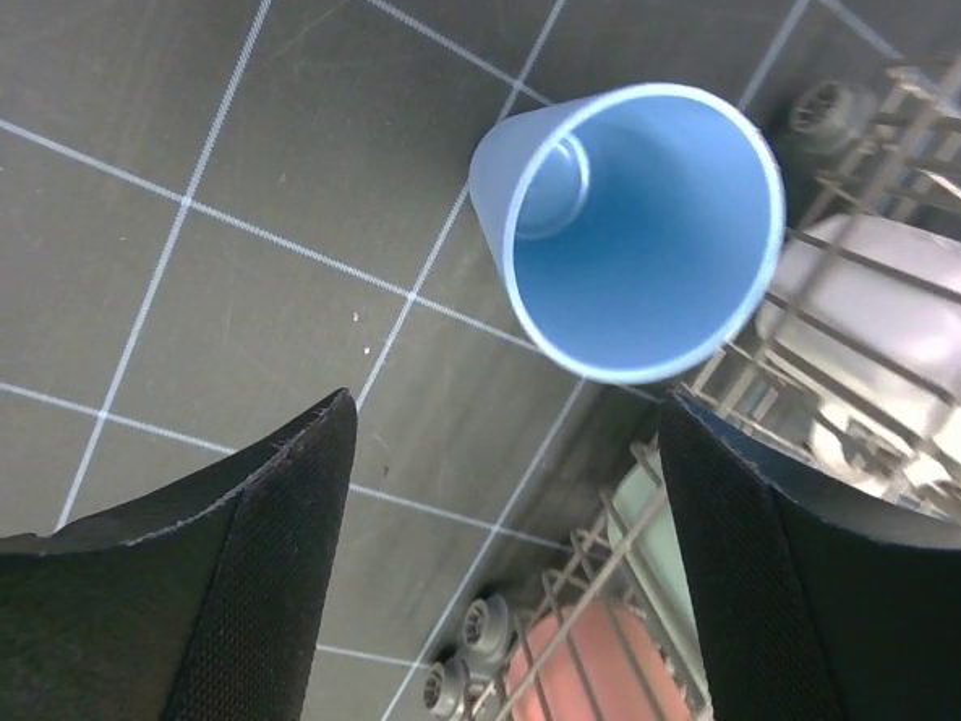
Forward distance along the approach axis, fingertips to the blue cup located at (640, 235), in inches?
4.2 in
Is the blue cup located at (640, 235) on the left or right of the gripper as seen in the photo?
right
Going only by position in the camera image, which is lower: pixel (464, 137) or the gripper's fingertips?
the gripper's fingertips
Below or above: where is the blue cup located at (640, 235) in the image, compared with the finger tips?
above
